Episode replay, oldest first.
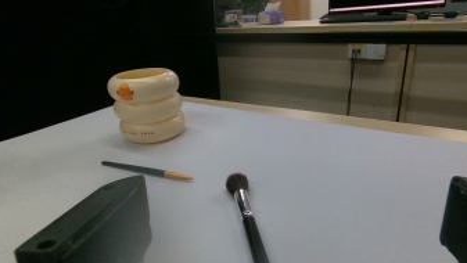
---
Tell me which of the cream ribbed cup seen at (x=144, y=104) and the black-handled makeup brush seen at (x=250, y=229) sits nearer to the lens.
black-handled makeup brush
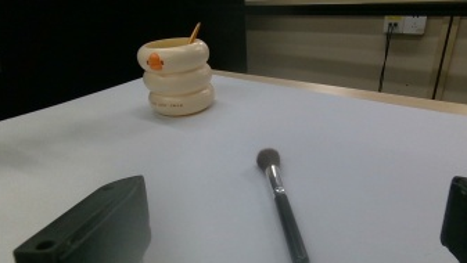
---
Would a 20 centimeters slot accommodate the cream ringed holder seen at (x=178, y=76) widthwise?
Yes.
